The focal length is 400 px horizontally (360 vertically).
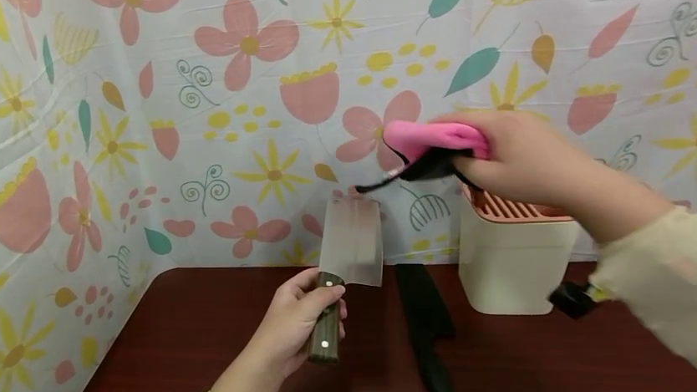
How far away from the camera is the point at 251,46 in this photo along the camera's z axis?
550 mm

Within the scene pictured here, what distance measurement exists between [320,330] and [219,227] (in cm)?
39.8

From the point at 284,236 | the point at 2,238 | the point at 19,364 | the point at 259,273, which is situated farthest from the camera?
the point at 259,273

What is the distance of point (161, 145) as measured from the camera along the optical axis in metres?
0.637

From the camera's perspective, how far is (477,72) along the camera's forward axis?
0.581 m

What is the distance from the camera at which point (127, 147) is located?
0.634 meters

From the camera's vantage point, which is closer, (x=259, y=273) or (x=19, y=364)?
(x=19, y=364)

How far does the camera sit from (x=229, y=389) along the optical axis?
1.275 ft

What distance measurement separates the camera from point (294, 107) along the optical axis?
1.952 feet

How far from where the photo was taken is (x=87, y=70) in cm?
53.5

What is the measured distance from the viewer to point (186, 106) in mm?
595

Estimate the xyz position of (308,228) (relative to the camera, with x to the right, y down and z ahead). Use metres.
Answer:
(-0.075, 0.068, 0.748)

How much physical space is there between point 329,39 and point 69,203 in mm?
414

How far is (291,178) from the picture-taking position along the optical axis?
2.210ft

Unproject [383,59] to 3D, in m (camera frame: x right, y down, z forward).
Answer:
(0.048, -0.214, 0.565)

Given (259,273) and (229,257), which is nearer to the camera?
(229,257)

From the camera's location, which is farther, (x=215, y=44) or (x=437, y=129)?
(x=215, y=44)

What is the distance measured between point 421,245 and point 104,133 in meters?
0.595

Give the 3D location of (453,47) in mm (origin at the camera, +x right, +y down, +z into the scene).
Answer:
(141, -226, 564)

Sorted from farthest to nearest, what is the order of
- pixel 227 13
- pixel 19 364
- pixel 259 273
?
pixel 259 273, pixel 227 13, pixel 19 364

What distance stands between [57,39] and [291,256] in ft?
1.855

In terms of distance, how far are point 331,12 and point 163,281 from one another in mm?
642

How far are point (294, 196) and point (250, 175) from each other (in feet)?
0.293
